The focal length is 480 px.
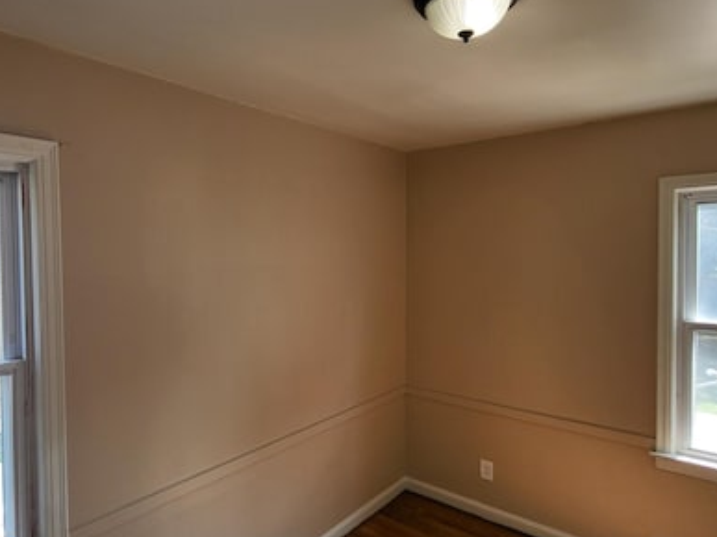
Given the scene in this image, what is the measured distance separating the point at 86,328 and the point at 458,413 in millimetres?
2474

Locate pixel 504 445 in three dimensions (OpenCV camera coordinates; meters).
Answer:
(0.90, 1.12, 3.16)

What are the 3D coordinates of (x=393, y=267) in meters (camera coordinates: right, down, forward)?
(0.23, -0.01, 3.41)

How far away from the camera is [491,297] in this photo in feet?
10.4

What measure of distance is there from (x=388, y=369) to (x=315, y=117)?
1.78 m

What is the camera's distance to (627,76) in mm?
2082

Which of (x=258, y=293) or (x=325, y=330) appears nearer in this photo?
(x=258, y=293)

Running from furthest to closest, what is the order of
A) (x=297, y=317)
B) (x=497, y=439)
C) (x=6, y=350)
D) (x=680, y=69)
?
(x=497, y=439) > (x=297, y=317) > (x=680, y=69) > (x=6, y=350)

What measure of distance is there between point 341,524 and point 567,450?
1.41 m

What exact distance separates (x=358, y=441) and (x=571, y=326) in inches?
58.3

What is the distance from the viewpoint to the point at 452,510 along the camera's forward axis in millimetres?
3343

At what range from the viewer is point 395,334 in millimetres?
3444

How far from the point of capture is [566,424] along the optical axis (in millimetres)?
2931

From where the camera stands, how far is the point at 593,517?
2.87 meters

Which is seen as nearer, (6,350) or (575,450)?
(6,350)

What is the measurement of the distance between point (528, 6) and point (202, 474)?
2.17 metres

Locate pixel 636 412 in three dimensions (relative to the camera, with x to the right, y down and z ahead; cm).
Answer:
(146, 76, 273)

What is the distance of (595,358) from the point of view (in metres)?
2.84

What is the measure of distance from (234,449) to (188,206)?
116cm

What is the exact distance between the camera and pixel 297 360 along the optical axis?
2.63 metres

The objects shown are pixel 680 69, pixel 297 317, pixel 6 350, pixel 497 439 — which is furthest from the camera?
pixel 497 439

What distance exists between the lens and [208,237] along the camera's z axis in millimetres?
2103

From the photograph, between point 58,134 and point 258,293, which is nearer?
point 58,134
